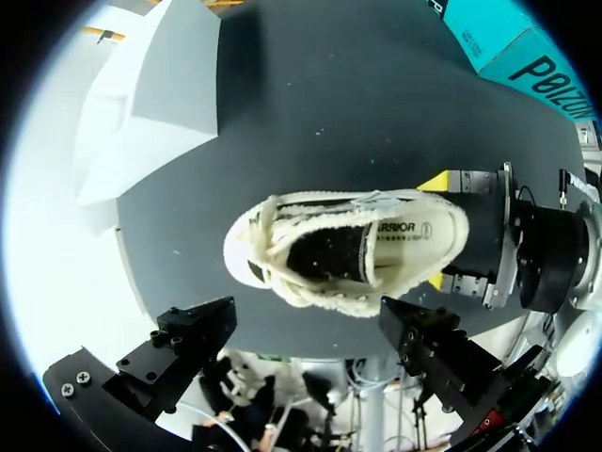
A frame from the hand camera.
The surface at (281, 316) has a depth from the camera of 26.8 centimeters.
The surface at (407, 332) has a depth from the camera of 6.8 centimeters.
The surface at (435, 349) lies at a distance from the surface at (429, 205) of about 13.8 centimeters.
Comparing the surface at (435, 349) with the surface at (376, 142), the object at greater depth is the surface at (376, 142).
Taking depth into account, the surface at (281, 316) and the surface at (376, 142) are 25.9 centimeters apart.
